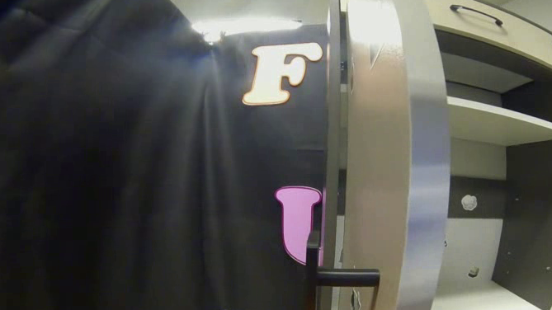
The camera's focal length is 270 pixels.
How far does pixel column 185, row 70 lie from the point of view of this shot (cm)? Just the number. 75.2
camera to pixel column 314, row 225 distance pls
I need it in cm. Just the number. 69.0
How far back from the lens is pixel column 298, row 251 (cm)? Just the number. 69.0
